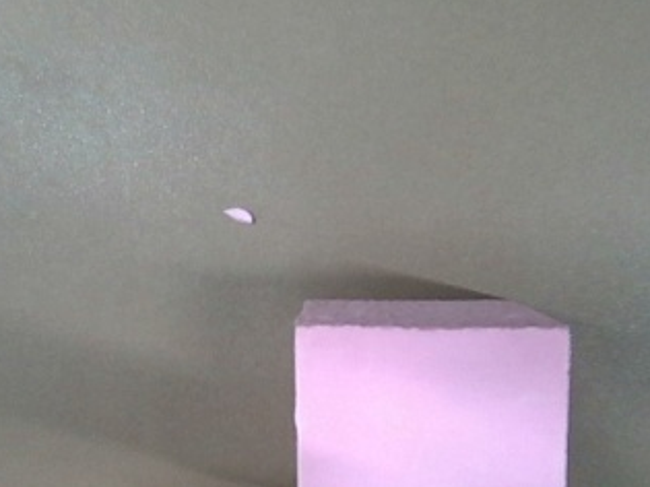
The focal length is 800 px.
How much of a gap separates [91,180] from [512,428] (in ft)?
0.462

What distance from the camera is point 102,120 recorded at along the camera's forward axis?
24.0cm

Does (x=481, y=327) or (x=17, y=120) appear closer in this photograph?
(x=481, y=327)

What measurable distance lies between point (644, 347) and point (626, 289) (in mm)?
17

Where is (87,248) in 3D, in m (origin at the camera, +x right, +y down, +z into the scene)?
(-0.073, 0.001, 0.241)

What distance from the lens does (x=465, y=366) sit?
0.587 feet

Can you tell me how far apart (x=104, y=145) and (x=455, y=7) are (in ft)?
0.353

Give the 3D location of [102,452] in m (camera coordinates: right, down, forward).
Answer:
(-0.071, 0.067, 0.244)

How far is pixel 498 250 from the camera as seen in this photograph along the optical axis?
0.238 m

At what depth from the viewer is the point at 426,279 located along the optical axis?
0.783 feet

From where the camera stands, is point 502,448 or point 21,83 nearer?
point 502,448

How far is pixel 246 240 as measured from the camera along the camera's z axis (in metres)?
0.240

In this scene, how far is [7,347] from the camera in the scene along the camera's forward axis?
0.798ft

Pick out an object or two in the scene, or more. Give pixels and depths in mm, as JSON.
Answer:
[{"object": "loose pink block", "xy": [434, 444], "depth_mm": 180}]

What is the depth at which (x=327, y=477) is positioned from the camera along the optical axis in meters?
0.180

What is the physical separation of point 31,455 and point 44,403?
18 millimetres

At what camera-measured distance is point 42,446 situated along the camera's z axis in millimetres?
244
